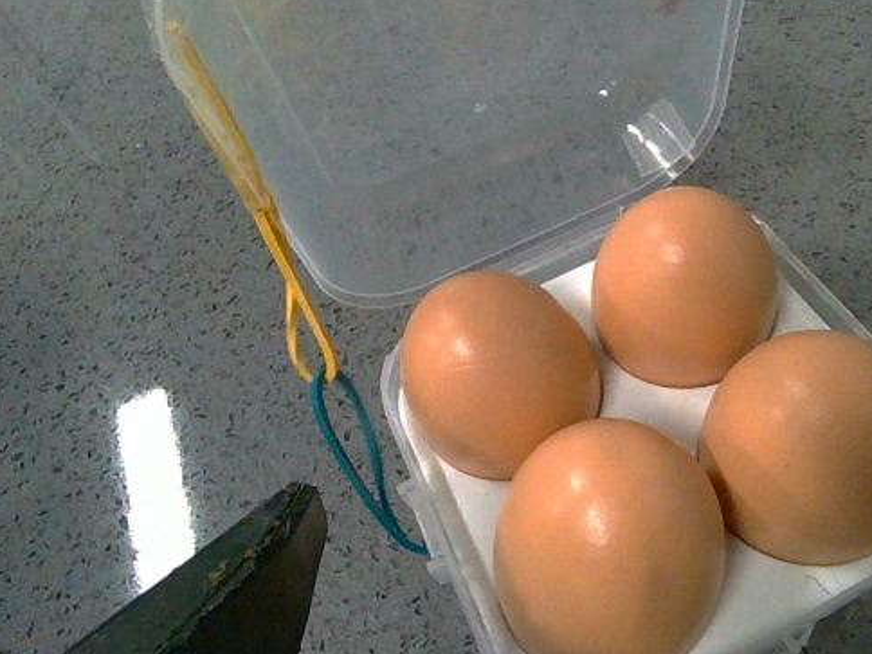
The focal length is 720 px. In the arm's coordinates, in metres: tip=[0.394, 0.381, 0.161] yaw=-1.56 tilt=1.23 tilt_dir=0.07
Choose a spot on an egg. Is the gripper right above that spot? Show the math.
Egg: pixel (613, 543)
Going straight down, the gripper lands at: (608, 550)
Error right in the image ≈ 0.001 m
Error up in the image ≈ 0.002 m
Image right, in the arm's axes = (cos(yaw), sin(yaw)) = (cos(-1.56), sin(-1.56)) = (0.011, -1.000)
Image up, in the arm's axes = (-sin(yaw), cos(yaw)) = (1.000, 0.011)
Move = error right × image right + error up × image up = 0.001 × (0.011, -1.000) + 0.002 × (1.000, 0.011) = (0.002, -0.001) m
New position = tip + move = (0.394, 0.381) + (0.002, -0.001) = (0.396, 0.380) m
Distance to move = √(0.002² + (-0.001)²) = 0.002 m
Lined up (within 0.02 m)? 0.002 < 0.02, so yes
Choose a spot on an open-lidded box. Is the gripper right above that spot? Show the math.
Open-lidded box: pixel (786, 609)
Going straight down, the gripper lands at: (608, 550)
Error right in the image ≈ 0.030 m
Error up in the image ≈ -0.002 m
Image right, in the arm's axes = (cos(yaw), sin(yaw)) = (cos(-1.56), sin(-1.56)) = (0.011, -1.000)
Image up, in the arm's axes = (-sin(yaw), cos(yaw)) = (1.000, 0.011)
Move = error right × image right + error up × image up = 0.030 × (0.011, -1.000) + (-0.002) × (1.000, 0.011) = (-0.002, -0.030) m
New position = tip + move = (0.394, 0.381) + (-0.002, -0.030) = (0.392, 0.351) m
Distance to move = √((-0.002)² + (-0.030)²) = 0.030 m
Lined up (within 0.02 m)? 0.030 ≥ 0.02, so no
